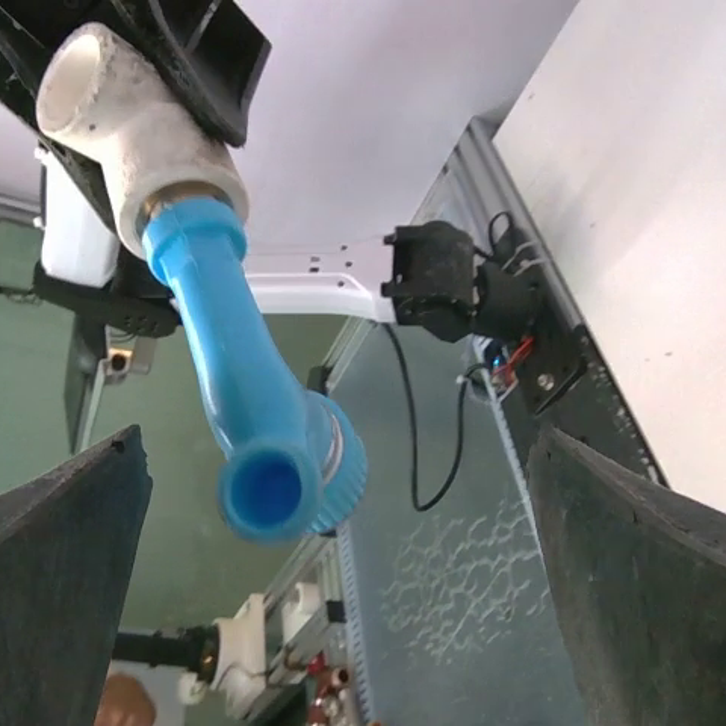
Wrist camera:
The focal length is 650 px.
### how far left or right do the fingers have to go to be in line with the blue faucet at (295, 472)
0.3 inches to the left.

### Side offset from my fingertips to the white fitting at (108, 109)?
2.5 inches to the left.

### How far does the white fitting at (108, 109) lie from the point of view of this shot?
7.0 inches.

